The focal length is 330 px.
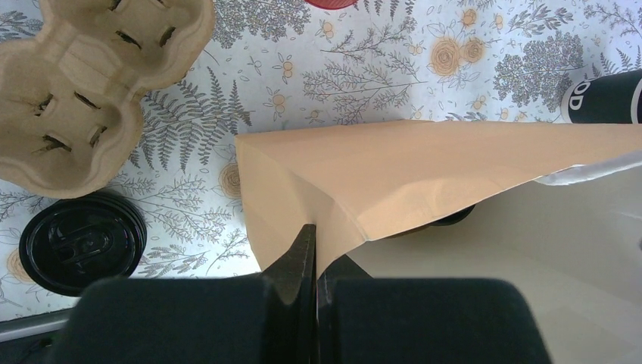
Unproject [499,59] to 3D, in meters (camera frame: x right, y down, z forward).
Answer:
(0.230, -0.164, 0.421)

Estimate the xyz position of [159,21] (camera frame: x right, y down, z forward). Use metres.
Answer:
(-0.144, -0.144, 0.283)

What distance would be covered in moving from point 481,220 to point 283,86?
9.78 inches

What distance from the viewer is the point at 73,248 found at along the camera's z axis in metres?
0.290

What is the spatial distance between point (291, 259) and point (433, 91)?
1.202ft

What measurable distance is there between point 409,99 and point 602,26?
1.043 feet

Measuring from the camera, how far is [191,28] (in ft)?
0.843

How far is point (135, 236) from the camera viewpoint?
0.305 metres

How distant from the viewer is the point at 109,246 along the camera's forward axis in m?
0.302

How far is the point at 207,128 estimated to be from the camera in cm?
34.0

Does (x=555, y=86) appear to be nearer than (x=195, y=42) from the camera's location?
No

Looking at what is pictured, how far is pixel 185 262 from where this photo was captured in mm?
362

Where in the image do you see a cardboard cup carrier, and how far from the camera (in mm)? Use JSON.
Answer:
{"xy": [83, 91], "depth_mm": 255}

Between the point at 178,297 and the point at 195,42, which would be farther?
the point at 195,42

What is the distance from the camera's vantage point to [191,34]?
258 mm

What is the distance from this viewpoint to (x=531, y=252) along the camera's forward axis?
272 mm

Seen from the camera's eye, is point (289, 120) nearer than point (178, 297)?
No

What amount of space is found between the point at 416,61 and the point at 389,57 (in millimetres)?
35
